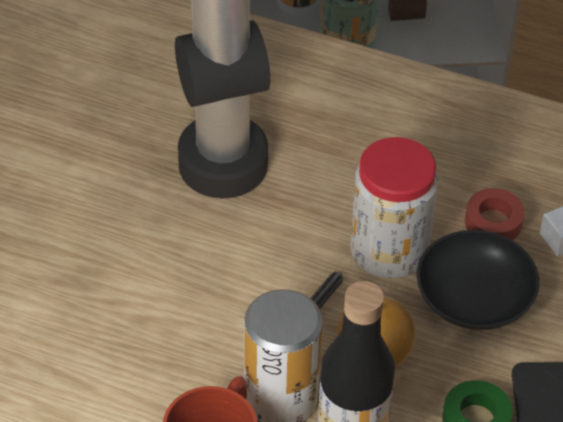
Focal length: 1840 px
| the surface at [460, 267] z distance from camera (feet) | 5.7 |
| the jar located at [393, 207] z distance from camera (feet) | 5.4 |
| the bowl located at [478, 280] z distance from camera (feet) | 5.7 |
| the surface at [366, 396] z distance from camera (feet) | 4.9 |
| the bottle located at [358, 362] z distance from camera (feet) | 4.8 |
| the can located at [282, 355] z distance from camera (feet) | 5.0 |
